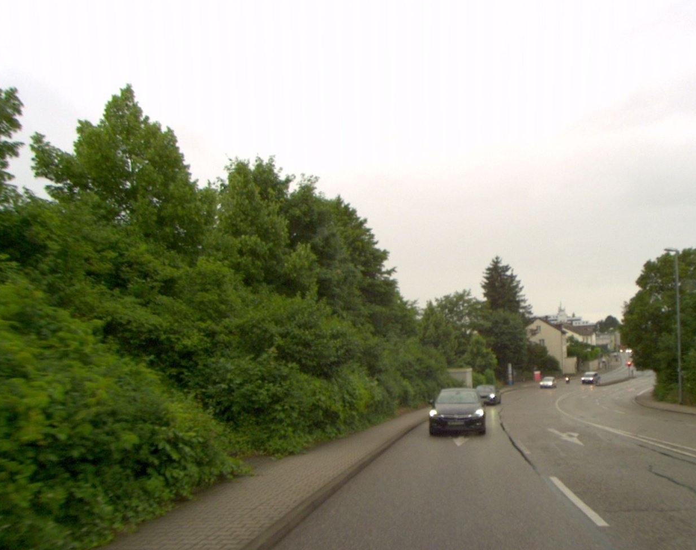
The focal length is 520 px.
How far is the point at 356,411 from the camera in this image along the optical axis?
15.7m

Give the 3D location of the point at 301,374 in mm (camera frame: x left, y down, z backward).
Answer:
(1124, 2589, -13463)

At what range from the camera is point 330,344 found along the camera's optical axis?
14.9 m

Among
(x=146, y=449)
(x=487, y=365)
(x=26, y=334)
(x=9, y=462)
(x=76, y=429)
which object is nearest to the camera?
(x=9, y=462)

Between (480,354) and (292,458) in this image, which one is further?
(480,354)

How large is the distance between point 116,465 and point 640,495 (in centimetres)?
697

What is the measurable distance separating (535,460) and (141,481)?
7821 mm

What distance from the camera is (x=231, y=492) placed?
7.84 metres

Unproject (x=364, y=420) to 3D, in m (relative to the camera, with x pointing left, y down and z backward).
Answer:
(-0.60, 5.08, -17.75)

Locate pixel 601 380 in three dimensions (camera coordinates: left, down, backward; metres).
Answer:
(-37.80, 15.01, -70.46)

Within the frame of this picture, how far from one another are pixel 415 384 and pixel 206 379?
20.6 m

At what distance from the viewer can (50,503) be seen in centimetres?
473

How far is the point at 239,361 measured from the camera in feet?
43.2

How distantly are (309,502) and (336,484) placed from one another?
1.29m

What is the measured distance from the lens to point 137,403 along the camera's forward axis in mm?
6175

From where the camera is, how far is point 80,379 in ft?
19.3

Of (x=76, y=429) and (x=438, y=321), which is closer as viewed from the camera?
(x=76, y=429)

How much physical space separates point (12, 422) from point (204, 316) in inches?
382

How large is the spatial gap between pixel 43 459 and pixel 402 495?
464 centimetres

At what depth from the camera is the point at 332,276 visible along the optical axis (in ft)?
88.7

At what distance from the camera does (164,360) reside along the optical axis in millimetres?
13123

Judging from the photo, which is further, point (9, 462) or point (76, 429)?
point (76, 429)

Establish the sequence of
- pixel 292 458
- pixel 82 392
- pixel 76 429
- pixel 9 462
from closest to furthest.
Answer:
pixel 9 462, pixel 76 429, pixel 82 392, pixel 292 458
